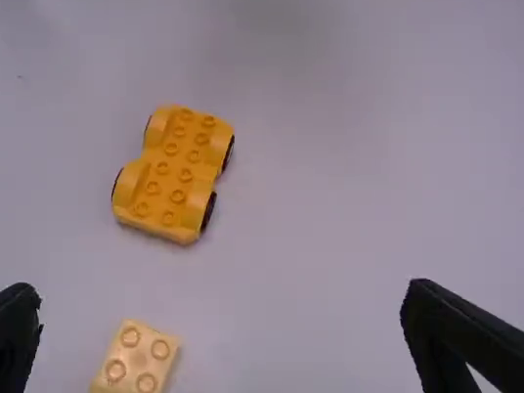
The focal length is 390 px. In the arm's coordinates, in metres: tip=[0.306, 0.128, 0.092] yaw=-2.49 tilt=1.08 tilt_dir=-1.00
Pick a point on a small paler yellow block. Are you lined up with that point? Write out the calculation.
Small paler yellow block: pixel (142, 353)
Spot straight below the gripper: (186, 375)
Error right in the picture ≈ -0.024 m
Error up in the picture ≈ 0.007 m
Picture right, in the arm's axes = (cos(yaw), sin(yaw)) = (cos(-2.49), sin(-2.49)) = (-0.795, -0.606)
Picture up, in the arm's axes = (-sin(yaw), cos(yaw)) = (0.606, -0.795)
Move = error right · picture right + error up · picture up = -0.024 · (-0.795, -0.606) + 0.007 · (0.606, -0.795) = (0.023, 0.009) m
Target = tip + move = (0.306, 0.128) + (0.023, 0.009) = (0.329, 0.137) m
Length of the move = √(0.023² + 0.009²) = 0.025 m
Lined up (within 0.02 m)? 0.025 ≥ 0.02, so no
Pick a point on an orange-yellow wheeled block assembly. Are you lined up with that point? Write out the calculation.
Orange-yellow wheeled block assembly: pixel (163, 192)
Spot straight below the gripper: (186, 375)
Error right in the picture ≈ -0.020 m
Error up in the picture ≈ 0.097 m
Picture right, in the arm's axes = (cos(yaw), sin(yaw)) = (cos(-2.49), sin(-2.49)) = (-0.795, -0.606)
Picture up, in the arm's axes = (-sin(yaw), cos(yaw)) = (0.606, -0.795)
Move = error right · picture right + error up · picture up = -0.020 · (-0.795, -0.606) + 0.097 · (0.606, -0.795) = (0.075, -0.065) m
Target = tip + move = (0.306, 0.128) + (0.075, -0.065) = (0.381, 0.063) m
Length of the move = √(0.075² + (-0.065)²) = 0.099 m
Lined up (within 0.02 m)? 0.099 ≥ 0.02, so no
